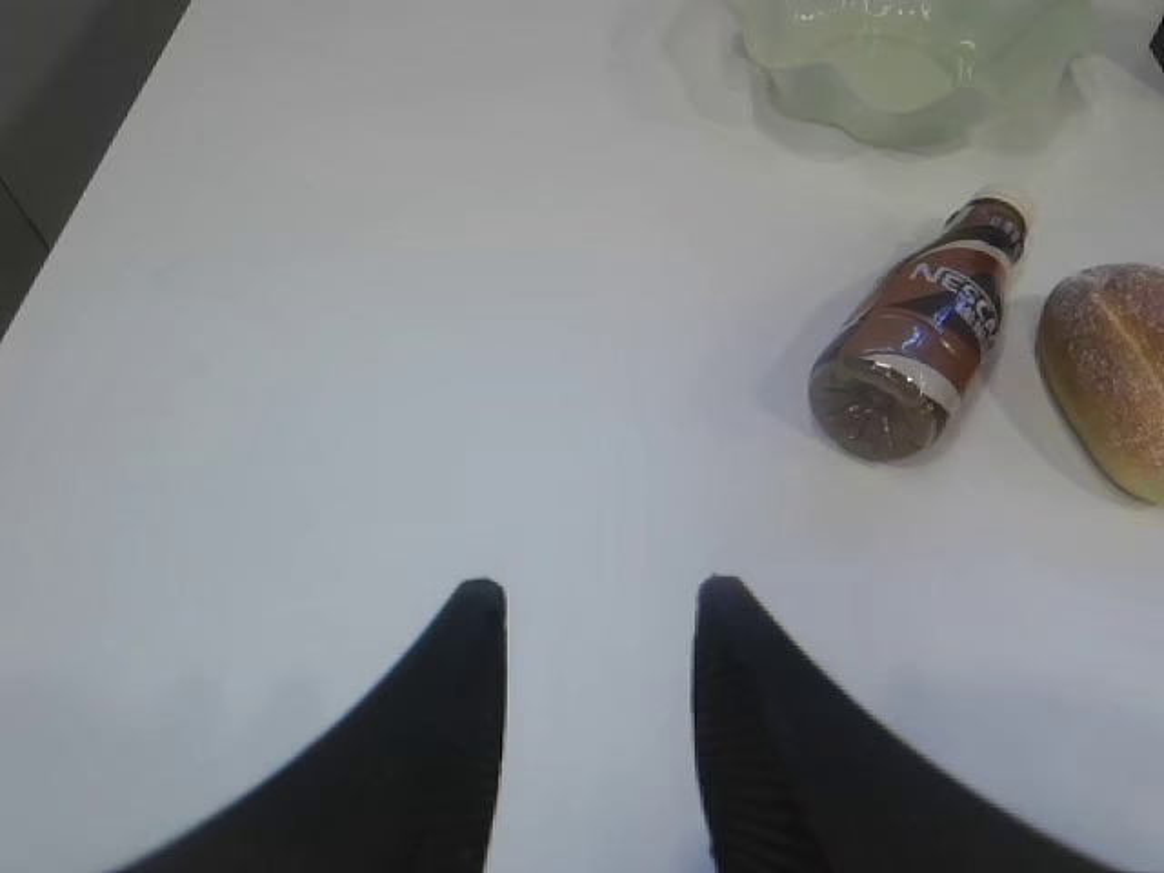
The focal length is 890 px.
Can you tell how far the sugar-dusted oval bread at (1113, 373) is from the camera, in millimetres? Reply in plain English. The camera is separated from the sugar-dusted oval bread at (1113, 373) by 363 millimetres.
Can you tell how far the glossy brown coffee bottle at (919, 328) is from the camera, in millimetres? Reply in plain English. The camera is separated from the glossy brown coffee bottle at (919, 328) by 366 millimetres.
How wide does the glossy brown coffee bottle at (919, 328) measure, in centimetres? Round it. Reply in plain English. The width across the glossy brown coffee bottle at (919, 328) works out to 6 centimetres.
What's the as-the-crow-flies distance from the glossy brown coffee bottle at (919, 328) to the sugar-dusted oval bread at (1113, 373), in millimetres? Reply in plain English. The distance of the glossy brown coffee bottle at (919, 328) from the sugar-dusted oval bread at (1113, 373) is about 79 millimetres.
